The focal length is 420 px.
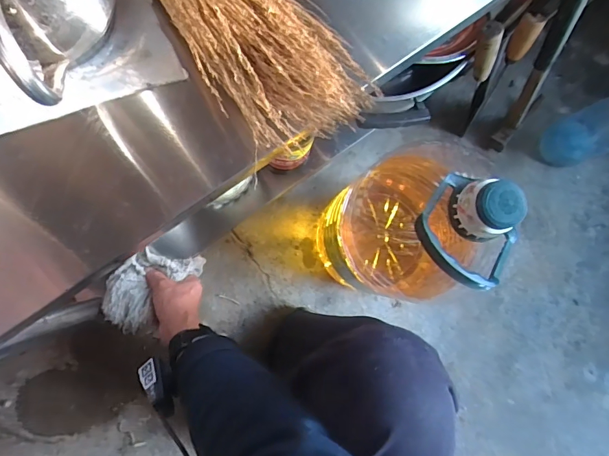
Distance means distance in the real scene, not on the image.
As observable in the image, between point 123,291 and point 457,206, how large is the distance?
0.450m

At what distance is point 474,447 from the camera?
0.784 meters

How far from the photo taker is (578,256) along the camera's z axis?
83.7 cm

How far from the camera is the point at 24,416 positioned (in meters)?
0.710

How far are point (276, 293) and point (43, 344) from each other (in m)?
0.403

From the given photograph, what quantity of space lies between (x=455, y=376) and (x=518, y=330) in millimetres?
147

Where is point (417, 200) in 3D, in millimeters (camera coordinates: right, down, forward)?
(184, -45, 690)

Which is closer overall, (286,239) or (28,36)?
(28,36)

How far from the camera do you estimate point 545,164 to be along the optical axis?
32.32 inches

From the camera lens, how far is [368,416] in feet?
1.025

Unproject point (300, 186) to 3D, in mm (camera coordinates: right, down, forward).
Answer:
(-7, -77, 779)

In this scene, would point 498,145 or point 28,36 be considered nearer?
point 28,36

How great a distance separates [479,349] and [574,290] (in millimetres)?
234

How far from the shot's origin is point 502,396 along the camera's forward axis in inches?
31.09

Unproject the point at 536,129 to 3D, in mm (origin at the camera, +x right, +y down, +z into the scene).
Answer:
(458, -195, 838)

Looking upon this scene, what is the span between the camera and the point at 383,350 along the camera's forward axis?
0.331 m

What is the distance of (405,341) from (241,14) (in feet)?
0.894

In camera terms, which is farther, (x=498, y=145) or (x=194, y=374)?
(x=498, y=145)

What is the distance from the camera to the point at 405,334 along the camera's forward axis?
0.356 meters

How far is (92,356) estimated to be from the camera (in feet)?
2.431

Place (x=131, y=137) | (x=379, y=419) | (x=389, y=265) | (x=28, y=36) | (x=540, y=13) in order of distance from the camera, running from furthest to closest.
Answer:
(x=389, y=265) → (x=540, y=13) → (x=131, y=137) → (x=379, y=419) → (x=28, y=36)

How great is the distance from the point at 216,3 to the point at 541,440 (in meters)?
0.890

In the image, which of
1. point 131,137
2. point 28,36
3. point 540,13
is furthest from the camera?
point 540,13
